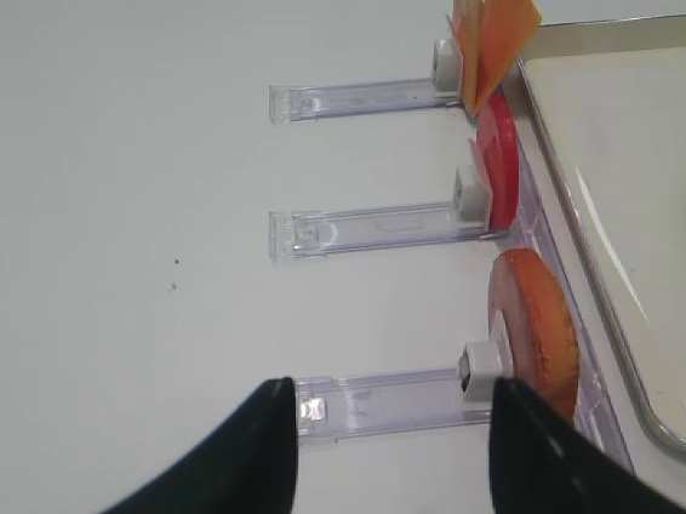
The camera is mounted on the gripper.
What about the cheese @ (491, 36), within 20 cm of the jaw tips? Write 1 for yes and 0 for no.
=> 0
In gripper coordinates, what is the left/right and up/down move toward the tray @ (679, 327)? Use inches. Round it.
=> right by 7 in, down by 4 in
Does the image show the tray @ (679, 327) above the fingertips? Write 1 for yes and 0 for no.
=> 1
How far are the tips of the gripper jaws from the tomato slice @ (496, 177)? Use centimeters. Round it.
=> about 26 cm
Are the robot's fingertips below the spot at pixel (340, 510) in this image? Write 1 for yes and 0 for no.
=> 0
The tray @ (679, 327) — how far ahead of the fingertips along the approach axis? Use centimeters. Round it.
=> about 21 cm
